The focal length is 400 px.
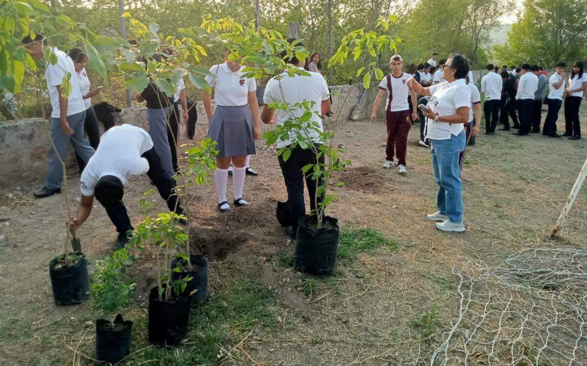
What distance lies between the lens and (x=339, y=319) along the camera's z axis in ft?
8.70

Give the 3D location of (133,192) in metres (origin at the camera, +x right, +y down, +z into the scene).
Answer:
(-1.99, 0.12, 5.02)

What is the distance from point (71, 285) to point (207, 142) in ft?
4.38

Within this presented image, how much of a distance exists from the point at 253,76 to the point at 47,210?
319 centimetres

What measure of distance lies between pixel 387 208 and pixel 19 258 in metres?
3.62

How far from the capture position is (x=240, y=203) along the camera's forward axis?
4.44m

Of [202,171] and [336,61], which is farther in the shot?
[336,61]

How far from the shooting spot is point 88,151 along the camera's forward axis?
4934mm

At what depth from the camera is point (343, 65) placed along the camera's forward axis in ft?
36.0

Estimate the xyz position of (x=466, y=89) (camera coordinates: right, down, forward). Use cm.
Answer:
(155, -84, 361)

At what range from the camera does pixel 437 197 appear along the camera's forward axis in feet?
16.0

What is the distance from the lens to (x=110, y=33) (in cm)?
609

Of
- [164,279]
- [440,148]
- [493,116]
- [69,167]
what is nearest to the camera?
[164,279]

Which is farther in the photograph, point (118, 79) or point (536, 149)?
point (536, 149)

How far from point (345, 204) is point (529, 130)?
24.2 ft

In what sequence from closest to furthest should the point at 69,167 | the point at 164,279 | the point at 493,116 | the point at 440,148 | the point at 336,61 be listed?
the point at 164,279 → the point at 336,61 → the point at 440,148 → the point at 69,167 → the point at 493,116

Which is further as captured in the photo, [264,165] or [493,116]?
[493,116]

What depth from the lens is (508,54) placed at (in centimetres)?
2464

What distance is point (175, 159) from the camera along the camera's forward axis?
18.3 feet

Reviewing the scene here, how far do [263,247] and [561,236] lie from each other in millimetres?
2925

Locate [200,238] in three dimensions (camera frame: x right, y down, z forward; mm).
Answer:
(-838, 499, 3639)

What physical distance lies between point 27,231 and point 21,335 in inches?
73.6

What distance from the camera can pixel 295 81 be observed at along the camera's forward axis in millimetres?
3117
